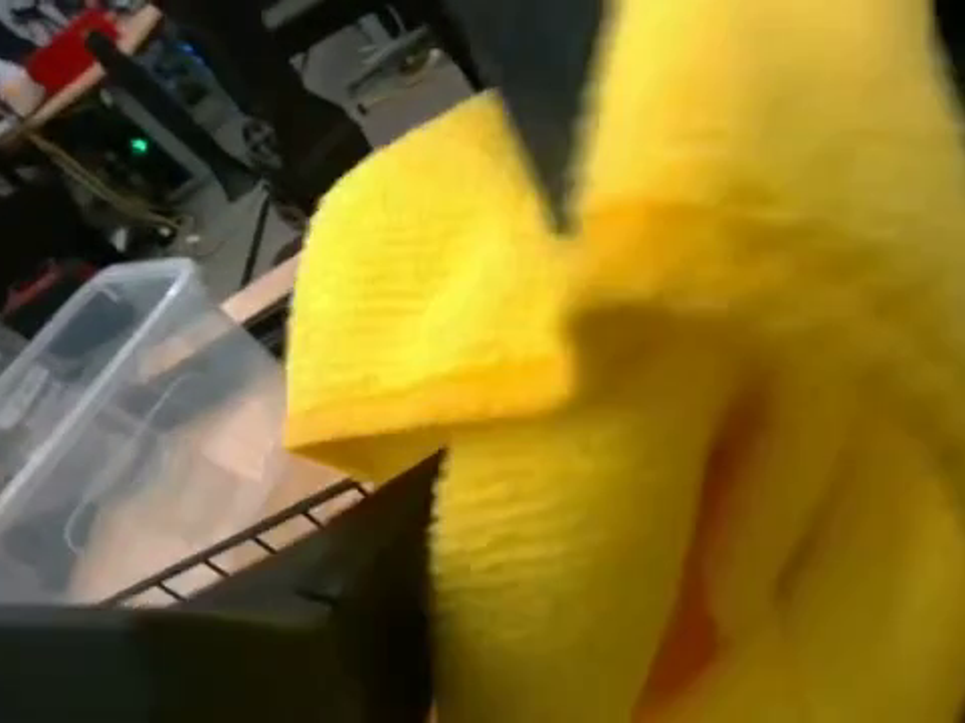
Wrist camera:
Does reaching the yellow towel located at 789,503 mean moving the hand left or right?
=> The yellow towel located at 789,503? right.
